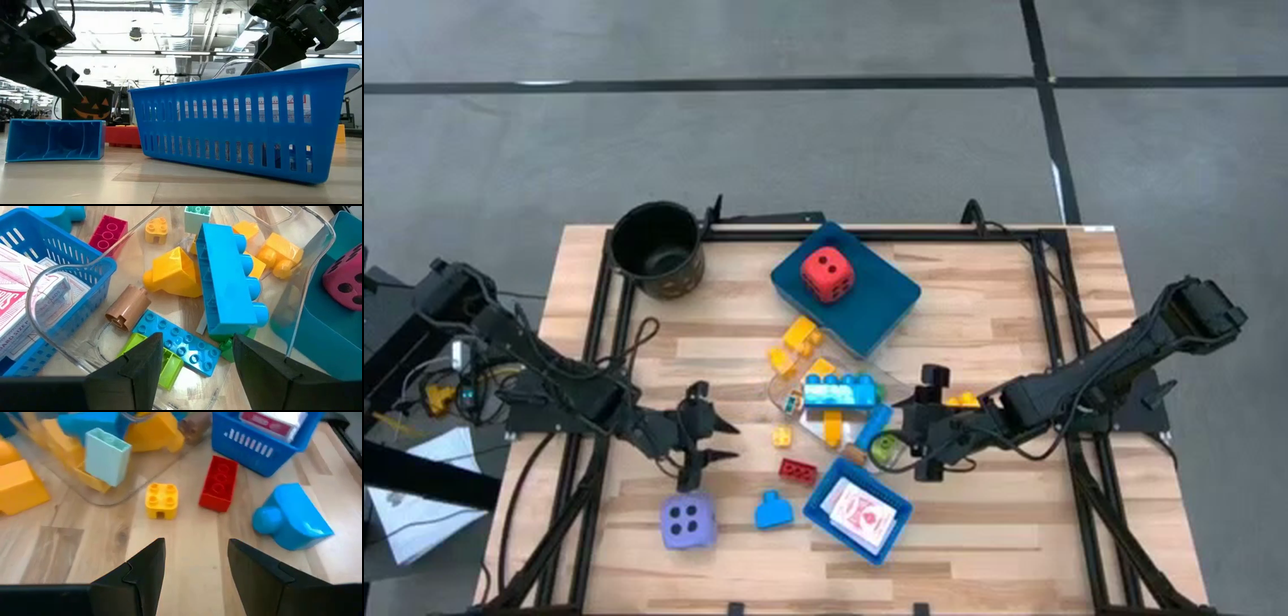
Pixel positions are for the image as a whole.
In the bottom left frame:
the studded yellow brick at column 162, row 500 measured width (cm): 3
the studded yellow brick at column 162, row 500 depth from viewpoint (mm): 180
